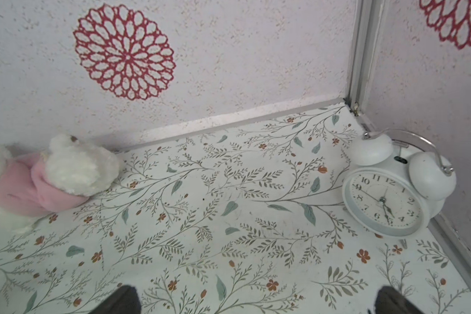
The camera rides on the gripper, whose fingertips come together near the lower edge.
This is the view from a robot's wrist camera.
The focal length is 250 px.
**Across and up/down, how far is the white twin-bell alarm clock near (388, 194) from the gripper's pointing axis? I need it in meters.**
0.163 m to the right, 0.086 m down.

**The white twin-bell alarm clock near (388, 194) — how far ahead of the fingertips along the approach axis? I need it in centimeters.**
Roughly 19.9 cm.

